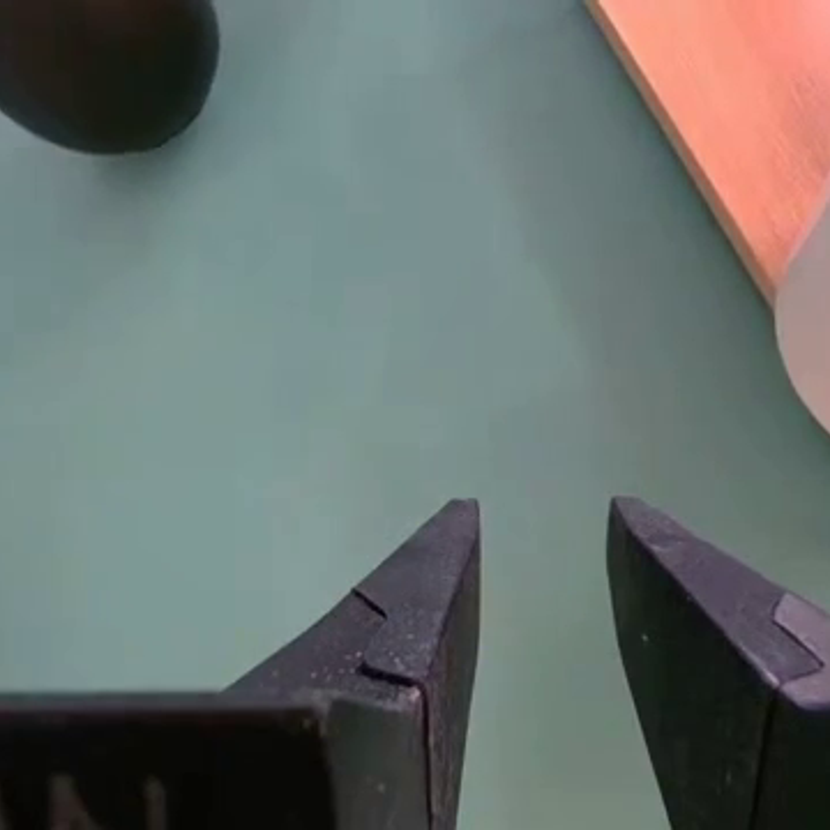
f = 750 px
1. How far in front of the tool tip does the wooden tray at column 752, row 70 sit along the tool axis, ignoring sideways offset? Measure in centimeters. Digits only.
20
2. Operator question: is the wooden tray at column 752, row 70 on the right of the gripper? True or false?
true
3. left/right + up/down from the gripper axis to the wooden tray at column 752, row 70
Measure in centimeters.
right: 9 and up: 8
